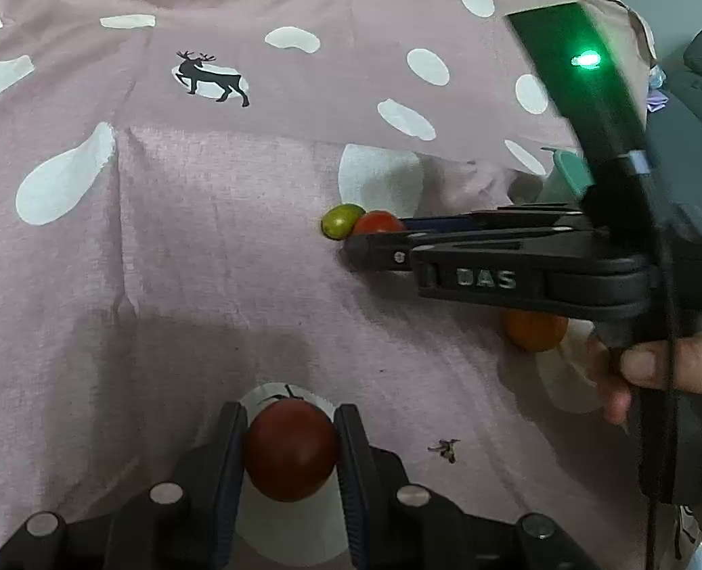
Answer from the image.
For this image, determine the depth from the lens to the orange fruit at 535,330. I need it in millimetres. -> About 227 millimetres.
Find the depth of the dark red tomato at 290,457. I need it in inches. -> About 3.9 inches.
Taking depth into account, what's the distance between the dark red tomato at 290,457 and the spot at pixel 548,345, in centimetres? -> About 18.8 centimetres.
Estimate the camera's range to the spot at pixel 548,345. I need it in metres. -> About 0.230 metres.
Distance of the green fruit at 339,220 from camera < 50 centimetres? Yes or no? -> Yes.
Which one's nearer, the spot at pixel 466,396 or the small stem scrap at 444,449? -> The small stem scrap at 444,449.
